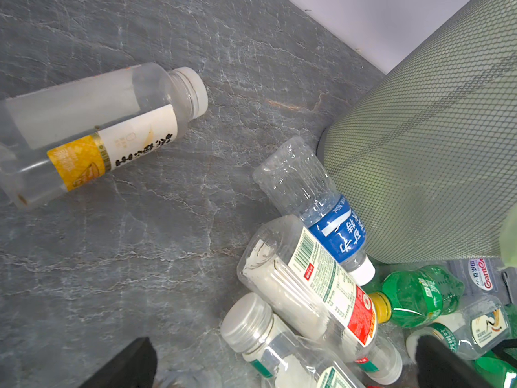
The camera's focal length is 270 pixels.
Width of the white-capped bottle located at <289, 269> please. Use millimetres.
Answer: Just about 64 millimetres.
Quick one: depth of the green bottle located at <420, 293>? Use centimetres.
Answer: Maybe 30.6 centimetres.
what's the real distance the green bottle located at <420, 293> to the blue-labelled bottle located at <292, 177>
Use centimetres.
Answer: Just about 20.2 centimetres.
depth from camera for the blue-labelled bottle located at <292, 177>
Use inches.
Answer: Estimated at 9.8 inches.
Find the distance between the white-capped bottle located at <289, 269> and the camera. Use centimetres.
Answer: Roughly 20.0 centimetres from the viewpoint.
